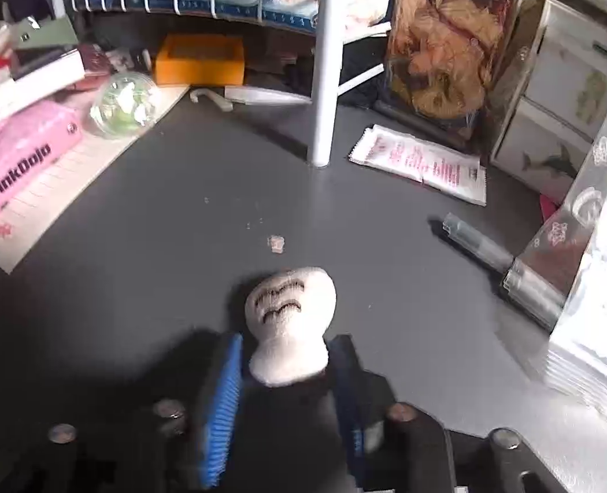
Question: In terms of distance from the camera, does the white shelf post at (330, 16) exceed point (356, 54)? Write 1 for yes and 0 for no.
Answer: 0

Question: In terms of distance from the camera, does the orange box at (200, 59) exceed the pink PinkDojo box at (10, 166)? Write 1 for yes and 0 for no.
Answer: 1

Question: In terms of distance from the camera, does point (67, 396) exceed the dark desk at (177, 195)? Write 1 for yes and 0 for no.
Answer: 0

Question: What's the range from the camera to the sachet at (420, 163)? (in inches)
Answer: 8.3 in.

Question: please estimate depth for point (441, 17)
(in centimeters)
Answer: 18.3 cm.

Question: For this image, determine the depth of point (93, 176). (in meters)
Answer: 0.192 m.

